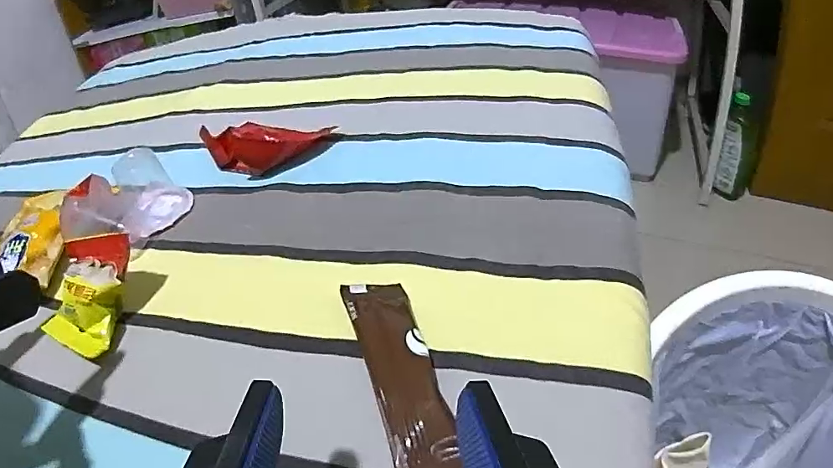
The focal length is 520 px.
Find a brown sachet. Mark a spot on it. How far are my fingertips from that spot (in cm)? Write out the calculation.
Where the fingertips would meet: at (370, 409), depth ≈ 12.9 cm
Brown sachet: at (401, 388), depth ≈ 17.5 cm
Forward = object depth - fingertip depth = 17.5 - 12.9 = 4.6 cm
Right of the fingertips ≈ 1.1 cm
Down from the fingertips ≈ 0.5 cm
Straight-line distance = sqrt(forward^2 + right^2 + down^2) = sqrt(4.6^2 + 1.1^2 + 0.5^2) = 4.8 cm
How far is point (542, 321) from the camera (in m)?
0.188
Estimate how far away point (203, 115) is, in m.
0.385
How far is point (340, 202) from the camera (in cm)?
26.5
